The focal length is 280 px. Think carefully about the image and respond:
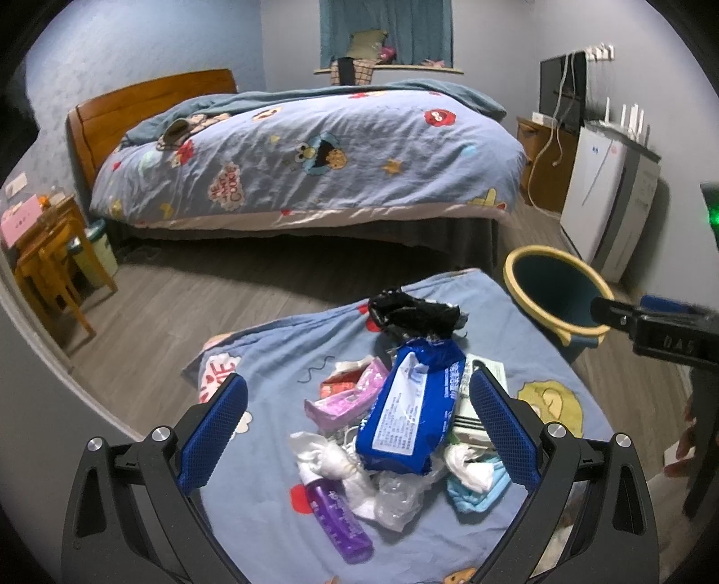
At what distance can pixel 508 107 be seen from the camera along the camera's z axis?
211.5cm

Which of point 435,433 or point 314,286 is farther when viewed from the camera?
point 314,286

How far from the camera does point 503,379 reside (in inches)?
12.23

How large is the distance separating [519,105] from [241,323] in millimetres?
3200

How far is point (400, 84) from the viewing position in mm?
691

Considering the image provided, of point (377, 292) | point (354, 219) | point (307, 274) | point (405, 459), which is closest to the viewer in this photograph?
point (405, 459)

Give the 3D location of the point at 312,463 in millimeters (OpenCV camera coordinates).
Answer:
(-50, 176, 251)

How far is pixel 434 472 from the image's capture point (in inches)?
8.43

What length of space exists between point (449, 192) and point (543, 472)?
55.5 cm

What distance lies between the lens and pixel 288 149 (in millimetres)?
669

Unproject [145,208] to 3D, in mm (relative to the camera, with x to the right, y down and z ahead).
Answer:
(-935, -386, 896)

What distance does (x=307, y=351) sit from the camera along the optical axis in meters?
0.38

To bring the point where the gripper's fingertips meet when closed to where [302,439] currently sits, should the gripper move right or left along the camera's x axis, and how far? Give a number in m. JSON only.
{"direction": "left", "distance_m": 0.060}

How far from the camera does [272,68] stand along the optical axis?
7.881ft

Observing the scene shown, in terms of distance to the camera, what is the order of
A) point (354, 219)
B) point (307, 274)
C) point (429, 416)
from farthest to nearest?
1. point (307, 274)
2. point (354, 219)
3. point (429, 416)

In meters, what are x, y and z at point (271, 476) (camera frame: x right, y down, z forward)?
(-0.098, 0.200, 0.250)

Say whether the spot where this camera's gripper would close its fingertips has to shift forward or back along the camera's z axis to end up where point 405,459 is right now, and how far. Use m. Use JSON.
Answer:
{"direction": "forward", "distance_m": 0.068}

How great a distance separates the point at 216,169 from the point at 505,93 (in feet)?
9.59

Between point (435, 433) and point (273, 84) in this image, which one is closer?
point (435, 433)

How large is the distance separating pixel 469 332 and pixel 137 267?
143.8cm

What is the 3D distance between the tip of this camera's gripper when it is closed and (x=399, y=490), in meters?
0.16

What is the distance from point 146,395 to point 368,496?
688 millimetres

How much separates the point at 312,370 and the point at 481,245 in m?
0.54

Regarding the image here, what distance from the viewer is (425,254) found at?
959 millimetres

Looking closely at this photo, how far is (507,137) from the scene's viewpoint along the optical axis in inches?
19.43

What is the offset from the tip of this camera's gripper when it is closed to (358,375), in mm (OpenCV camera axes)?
(-2, 61, 196)

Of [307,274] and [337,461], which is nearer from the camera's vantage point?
[337,461]
